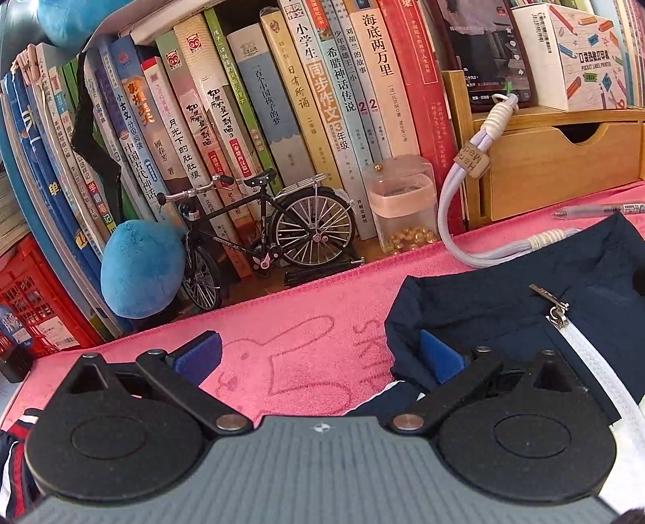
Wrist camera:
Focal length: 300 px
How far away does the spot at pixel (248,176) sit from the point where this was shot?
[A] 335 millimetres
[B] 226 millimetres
[B] 226 millimetres
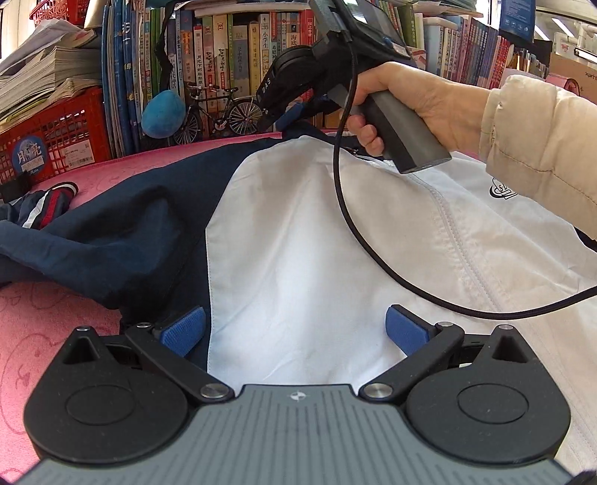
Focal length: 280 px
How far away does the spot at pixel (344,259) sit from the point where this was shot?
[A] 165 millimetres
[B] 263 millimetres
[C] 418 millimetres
[A] 165 millimetres
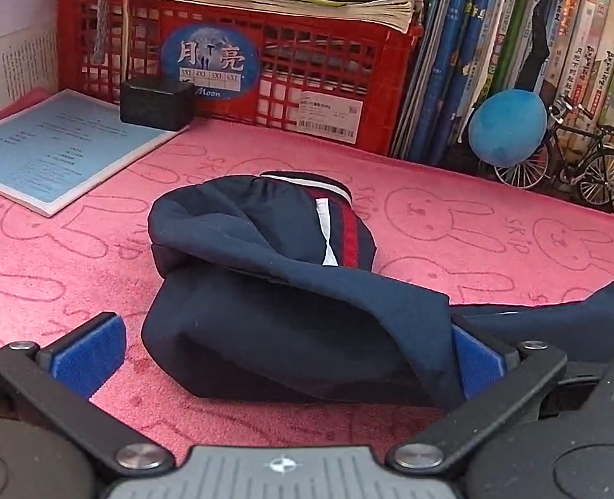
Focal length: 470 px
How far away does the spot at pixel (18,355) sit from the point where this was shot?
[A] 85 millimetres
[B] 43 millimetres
[A] 85 millimetres
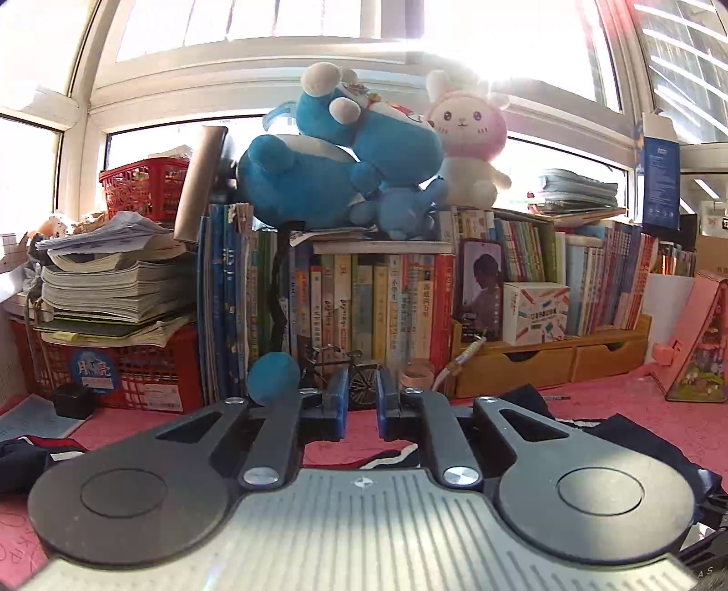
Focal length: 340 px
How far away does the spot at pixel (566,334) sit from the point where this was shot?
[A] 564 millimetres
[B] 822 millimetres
[A] 564 millimetres
